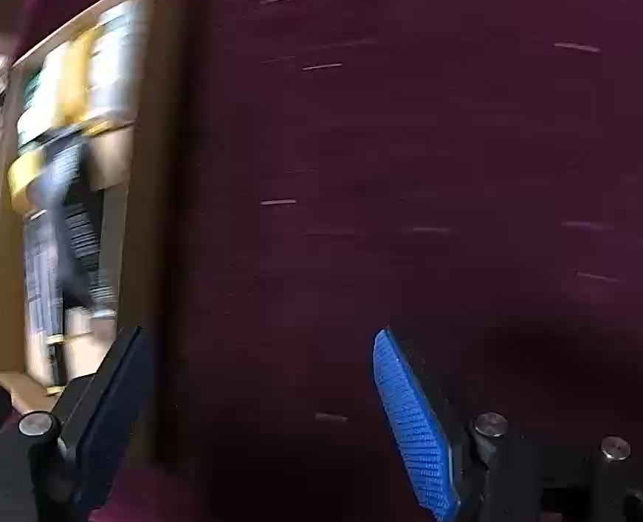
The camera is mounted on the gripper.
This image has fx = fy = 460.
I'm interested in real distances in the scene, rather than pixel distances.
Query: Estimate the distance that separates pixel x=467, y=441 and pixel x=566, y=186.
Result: 4.2 inches
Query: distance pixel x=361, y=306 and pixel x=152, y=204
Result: 5.3 inches
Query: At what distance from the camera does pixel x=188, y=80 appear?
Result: 9.5 inches
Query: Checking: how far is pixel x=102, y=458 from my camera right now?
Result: 3.1 inches
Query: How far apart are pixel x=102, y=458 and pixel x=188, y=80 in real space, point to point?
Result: 8.7 inches
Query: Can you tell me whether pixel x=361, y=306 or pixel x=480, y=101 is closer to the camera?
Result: pixel x=480, y=101
